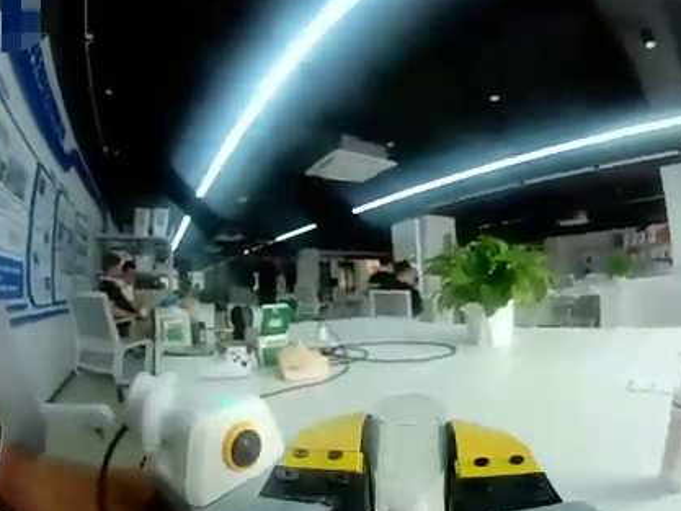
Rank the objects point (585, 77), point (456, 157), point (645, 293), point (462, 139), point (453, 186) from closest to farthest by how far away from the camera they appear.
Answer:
point (645, 293) → point (585, 77) → point (462, 139) → point (456, 157) → point (453, 186)

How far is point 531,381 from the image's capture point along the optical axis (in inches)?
21.21

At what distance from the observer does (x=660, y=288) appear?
0.783 metres

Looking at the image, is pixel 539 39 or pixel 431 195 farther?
pixel 431 195

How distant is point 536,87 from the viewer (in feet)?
8.175

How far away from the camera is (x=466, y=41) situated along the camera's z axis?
214.9 centimetres

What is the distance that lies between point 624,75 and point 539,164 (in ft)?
6.286

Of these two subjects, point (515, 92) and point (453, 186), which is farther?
point (453, 186)

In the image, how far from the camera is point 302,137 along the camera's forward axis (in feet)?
12.338

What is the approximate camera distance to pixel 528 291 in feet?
2.730

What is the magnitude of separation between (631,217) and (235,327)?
17.713ft

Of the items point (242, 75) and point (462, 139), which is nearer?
point (242, 75)

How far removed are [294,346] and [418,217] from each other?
16.599 ft

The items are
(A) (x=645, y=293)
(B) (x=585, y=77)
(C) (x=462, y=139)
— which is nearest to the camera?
(A) (x=645, y=293)

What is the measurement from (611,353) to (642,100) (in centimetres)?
325.4

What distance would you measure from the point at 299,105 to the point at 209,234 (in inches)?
132.47

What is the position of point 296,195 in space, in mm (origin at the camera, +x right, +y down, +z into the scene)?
(-692, -912, 5246)

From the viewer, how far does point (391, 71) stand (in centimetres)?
261.3

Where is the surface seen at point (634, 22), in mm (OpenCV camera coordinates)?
(1985, -1760, 1382)

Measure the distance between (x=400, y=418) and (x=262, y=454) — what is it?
11.4 cm

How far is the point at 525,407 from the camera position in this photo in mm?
421

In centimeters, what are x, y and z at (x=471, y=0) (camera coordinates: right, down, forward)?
(76.2, -172.3, 174.1)

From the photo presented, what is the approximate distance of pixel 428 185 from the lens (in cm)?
464.5
